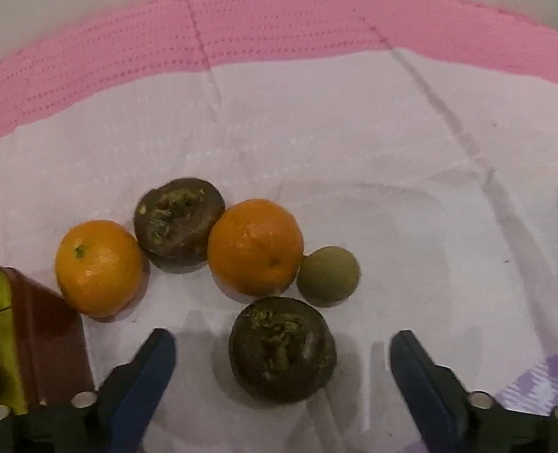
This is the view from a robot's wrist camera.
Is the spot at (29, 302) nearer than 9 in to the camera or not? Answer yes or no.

Yes

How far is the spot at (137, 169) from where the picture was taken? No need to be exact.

6 in

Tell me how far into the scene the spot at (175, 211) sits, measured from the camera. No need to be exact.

5 in

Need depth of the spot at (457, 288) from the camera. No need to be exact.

6 in

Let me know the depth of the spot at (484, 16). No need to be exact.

12 in

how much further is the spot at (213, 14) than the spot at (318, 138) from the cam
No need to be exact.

2 in

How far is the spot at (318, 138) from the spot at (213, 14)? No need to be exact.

7 in

